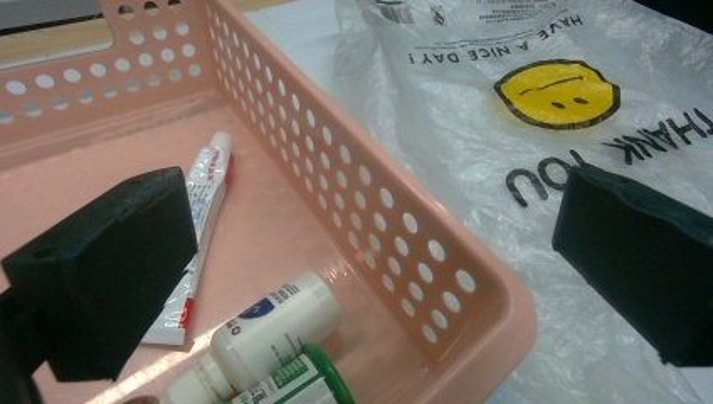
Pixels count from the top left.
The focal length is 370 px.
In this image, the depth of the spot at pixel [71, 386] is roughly 16.0 cm.
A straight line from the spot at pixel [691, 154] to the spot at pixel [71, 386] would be 43.5 cm long.
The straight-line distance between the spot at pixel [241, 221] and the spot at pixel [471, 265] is 14.6 cm.
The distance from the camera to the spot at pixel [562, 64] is 36.5 cm.
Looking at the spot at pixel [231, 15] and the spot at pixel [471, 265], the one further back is the spot at pixel [231, 15].
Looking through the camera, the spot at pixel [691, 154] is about 29.2 cm away.
